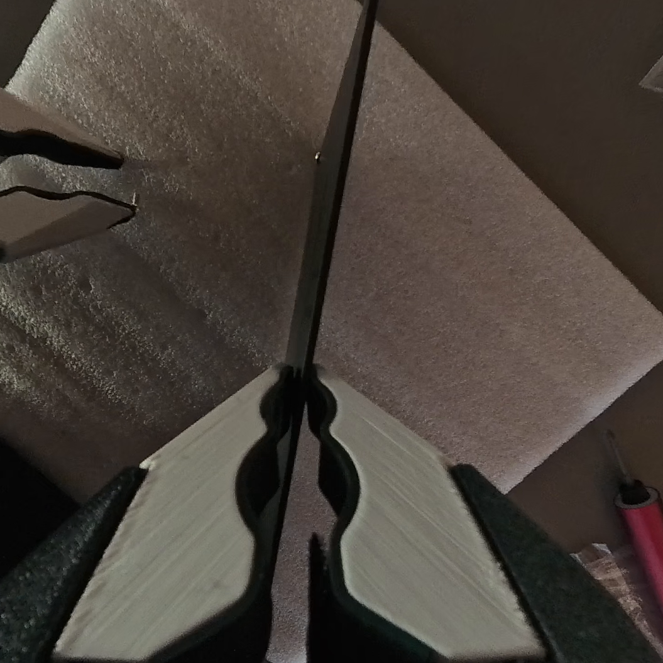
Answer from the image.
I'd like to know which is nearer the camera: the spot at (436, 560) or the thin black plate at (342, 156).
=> I'd say the spot at (436, 560).
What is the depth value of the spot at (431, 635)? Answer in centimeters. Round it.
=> I'd say 6 cm.
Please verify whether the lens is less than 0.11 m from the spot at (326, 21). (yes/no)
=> no
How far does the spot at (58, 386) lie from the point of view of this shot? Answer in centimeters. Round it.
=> 27 cm or so.
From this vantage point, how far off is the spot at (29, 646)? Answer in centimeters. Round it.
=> That's 6 cm.
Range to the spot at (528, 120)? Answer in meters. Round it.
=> About 0.25 m.
